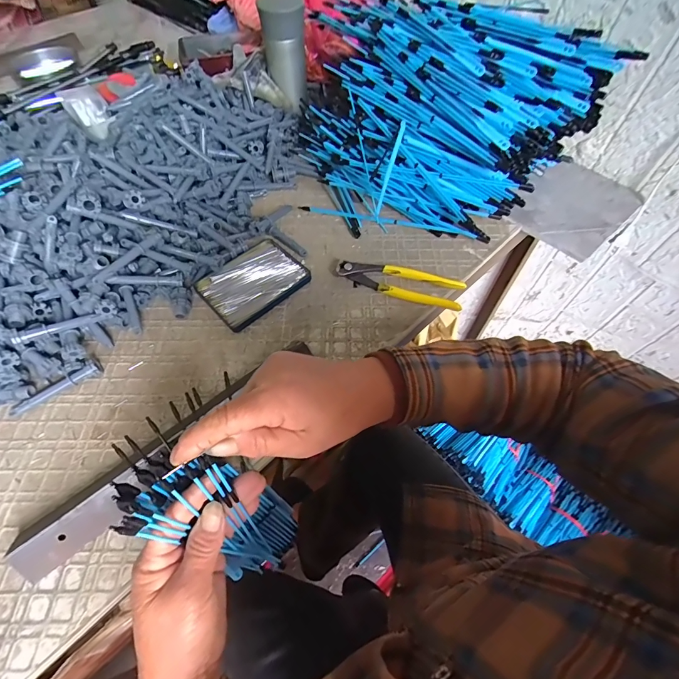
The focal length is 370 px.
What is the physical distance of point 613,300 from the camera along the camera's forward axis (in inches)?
27.03

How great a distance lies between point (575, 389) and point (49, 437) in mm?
496

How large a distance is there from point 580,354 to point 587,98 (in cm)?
41.4

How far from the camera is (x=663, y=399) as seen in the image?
9.31 inches

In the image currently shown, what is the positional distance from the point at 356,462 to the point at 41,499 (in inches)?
18.14

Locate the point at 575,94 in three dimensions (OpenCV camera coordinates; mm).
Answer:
(319, -332, 496)

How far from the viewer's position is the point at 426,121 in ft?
1.56

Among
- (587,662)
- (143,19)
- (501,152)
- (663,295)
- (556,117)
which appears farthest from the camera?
(143,19)

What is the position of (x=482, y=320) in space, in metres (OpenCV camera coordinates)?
(0.394, -0.053, 1.008)

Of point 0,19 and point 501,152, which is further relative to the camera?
point 0,19

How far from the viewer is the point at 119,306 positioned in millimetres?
444

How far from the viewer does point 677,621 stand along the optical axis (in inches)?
6.32

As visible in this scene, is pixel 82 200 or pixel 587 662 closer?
pixel 587 662

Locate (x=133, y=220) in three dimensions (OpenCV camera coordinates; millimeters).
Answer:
(-269, -155, 477)

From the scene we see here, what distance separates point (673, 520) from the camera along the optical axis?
20.7 cm

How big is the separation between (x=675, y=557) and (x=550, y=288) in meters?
0.69

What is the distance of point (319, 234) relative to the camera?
1.773 ft

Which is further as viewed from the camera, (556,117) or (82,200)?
(556,117)

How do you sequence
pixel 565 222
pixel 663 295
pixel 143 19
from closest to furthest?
pixel 565 222
pixel 663 295
pixel 143 19

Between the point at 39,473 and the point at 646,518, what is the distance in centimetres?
50.7

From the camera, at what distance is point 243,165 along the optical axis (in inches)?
22.43

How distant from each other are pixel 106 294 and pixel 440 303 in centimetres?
40.4

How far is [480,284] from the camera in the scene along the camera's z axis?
0.93 meters
